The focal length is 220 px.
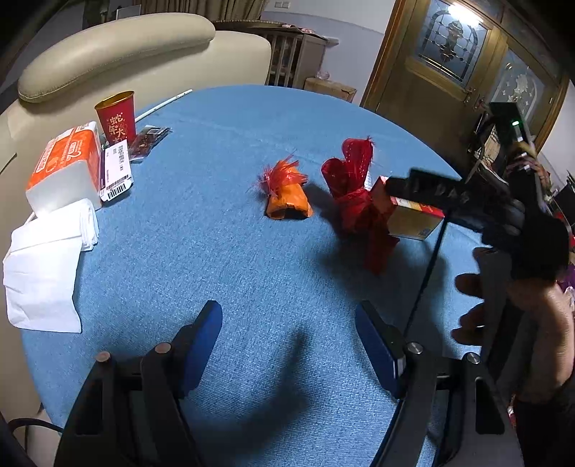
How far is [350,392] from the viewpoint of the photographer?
0.131 m

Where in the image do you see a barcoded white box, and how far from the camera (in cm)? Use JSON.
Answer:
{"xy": [117, 169], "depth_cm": 19.6}

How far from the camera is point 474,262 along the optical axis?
23.9cm

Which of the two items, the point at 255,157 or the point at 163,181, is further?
the point at 255,157

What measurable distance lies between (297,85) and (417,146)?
1743 mm

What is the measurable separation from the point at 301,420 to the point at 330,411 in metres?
0.021

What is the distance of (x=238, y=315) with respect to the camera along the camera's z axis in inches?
6.04

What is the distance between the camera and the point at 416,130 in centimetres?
194.4

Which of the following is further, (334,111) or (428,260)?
(334,111)

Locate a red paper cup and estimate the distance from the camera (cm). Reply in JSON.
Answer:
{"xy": [117, 117], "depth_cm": 20.8}

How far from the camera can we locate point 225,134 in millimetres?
300

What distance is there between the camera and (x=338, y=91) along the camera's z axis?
1626 millimetres

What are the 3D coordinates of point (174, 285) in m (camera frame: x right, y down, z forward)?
(-0.089, 0.030, 0.157)

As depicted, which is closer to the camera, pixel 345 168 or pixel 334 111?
pixel 345 168

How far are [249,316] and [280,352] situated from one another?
3.5cm

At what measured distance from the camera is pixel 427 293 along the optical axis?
193 millimetres

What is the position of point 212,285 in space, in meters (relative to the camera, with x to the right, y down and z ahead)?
(-0.058, 0.030, 0.163)

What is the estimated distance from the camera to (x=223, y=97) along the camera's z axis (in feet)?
1.339

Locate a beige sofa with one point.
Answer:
(108, 54)

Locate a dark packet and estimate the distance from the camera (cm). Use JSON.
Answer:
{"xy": [149, 138], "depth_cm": 25.5}

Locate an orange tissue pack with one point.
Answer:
[65,165]

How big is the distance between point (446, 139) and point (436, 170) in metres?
2.311

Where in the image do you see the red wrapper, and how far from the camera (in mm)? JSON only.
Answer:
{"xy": [356, 194], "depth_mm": 195}
